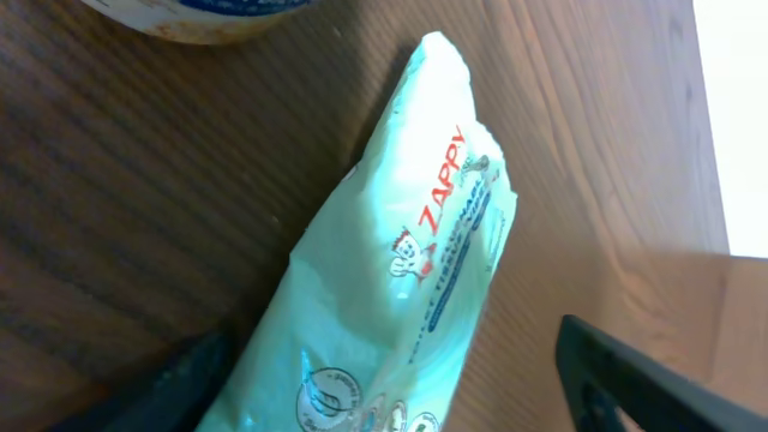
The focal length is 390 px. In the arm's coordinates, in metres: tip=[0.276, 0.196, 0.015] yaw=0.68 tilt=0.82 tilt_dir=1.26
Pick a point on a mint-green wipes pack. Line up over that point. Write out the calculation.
Mint-green wipes pack: pixel (408, 264)
Where the gripper would land: (379, 357)
Offset right in the image: about 0.008 m
Offset up in the image: about 0.022 m
Image right, in the arm's axes = (cos(yaw), sin(yaw)) = (cos(0.68), sin(0.68)) = (0.778, 0.629)
Image up, in the arm's axes = (-sin(yaw), cos(yaw)) = (-0.629, 0.778)
Move = offset right * image right + offset up * image up = 0.008 * (0.778, 0.629) + 0.022 * (-0.629, 0.778) = (-0.008, 0.022) m
Target = tip + move = (0.276, 0.196) + (-0.008, 0.022) = (0.268, 0.218) m
Length of the move = sqrt((-0.008)^2 + 0.022^2) = 0.023 m
Lined up before the move (within 0.02 m)? 0.023 >= 0.02, so no
